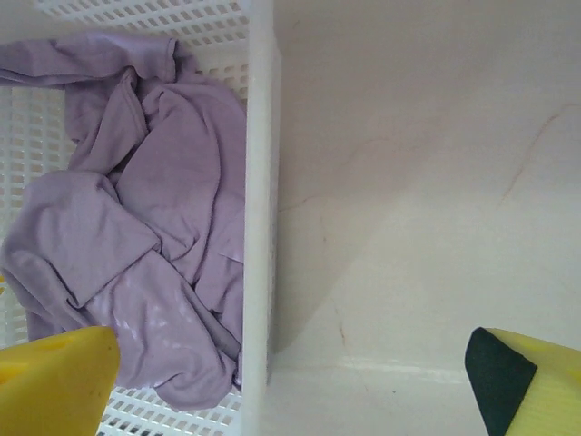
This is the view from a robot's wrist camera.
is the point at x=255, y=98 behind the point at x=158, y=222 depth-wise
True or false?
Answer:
false
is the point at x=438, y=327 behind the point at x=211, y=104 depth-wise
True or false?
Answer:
false
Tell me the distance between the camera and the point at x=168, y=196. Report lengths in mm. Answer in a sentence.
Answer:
The point at x=168, y=196 has a depth from the camera of 309mm.
